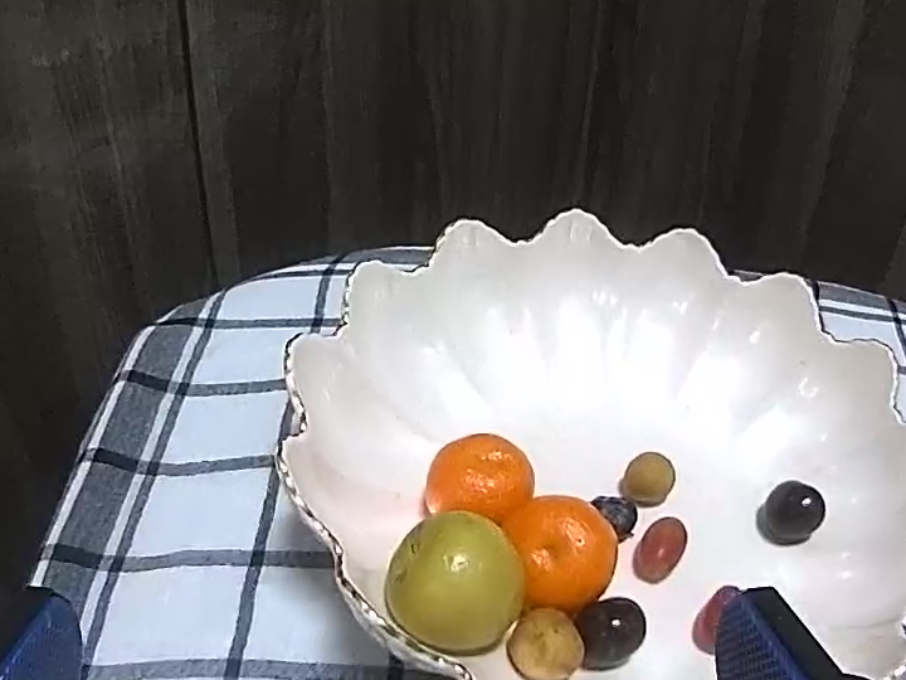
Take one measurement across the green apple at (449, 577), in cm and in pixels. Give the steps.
True size ≈ 4.7 cm
Edge pixels: (399, 545), (516, 620)
Size in pixels = sqrt((516 - 399)^2 + (620 - 545)^2) = 139 px
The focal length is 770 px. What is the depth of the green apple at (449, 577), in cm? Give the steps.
Distance from the camera = focal length * true size / size in pixels = 770 * 4.7 / 139 = 26.0 cm
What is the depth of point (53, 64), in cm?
41.3
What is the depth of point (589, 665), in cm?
26.0
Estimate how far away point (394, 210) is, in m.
0.673
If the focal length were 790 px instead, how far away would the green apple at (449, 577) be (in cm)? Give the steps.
Distance from the camera = focal length * true size / size in pixels = 790 * 4.7 / 139 = 26.7 cm
